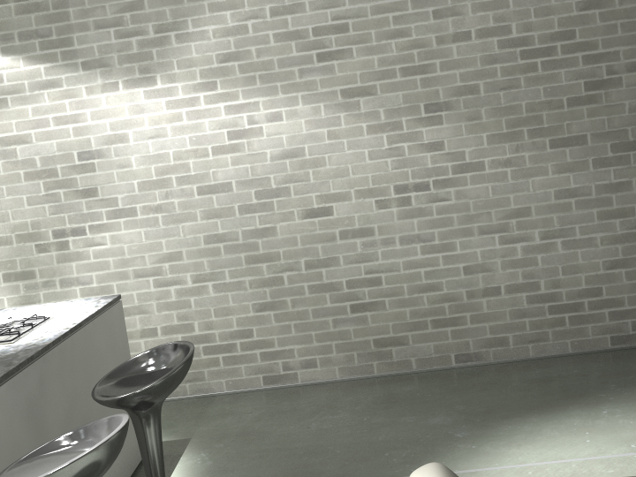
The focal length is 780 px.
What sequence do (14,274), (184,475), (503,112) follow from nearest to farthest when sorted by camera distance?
(184,475)
(503,112)
(14,274)

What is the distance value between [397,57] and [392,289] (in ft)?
5.21

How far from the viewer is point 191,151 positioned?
5416mm

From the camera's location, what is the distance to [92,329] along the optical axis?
4.04 m

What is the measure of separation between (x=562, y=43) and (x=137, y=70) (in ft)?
9.46

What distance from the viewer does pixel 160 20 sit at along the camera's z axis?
17.4 feet

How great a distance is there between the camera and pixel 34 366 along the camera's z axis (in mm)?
3336

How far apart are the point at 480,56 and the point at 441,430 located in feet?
8.07

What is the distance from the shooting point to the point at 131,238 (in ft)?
18.1

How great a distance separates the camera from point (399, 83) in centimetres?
527

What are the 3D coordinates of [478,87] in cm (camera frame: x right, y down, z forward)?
(108, -102, 525)

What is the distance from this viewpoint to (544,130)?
5.27 meters

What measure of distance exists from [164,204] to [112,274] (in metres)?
0.63

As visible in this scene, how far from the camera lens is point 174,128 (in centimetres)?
540

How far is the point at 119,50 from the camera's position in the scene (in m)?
5.34

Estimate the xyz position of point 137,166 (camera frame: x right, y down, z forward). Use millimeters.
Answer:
(-1261, -503, 5446)

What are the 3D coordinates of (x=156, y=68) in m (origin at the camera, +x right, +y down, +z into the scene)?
(-1.11, -1.17, 5.35)

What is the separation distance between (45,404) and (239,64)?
2.78 m

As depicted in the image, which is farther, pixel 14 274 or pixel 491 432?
pixel 14 274

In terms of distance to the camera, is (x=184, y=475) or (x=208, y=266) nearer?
(x=184, y=475)

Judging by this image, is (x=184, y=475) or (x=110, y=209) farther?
(x=110, y=209)

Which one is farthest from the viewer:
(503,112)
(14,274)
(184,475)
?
(14,274)

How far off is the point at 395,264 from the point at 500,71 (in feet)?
4.87
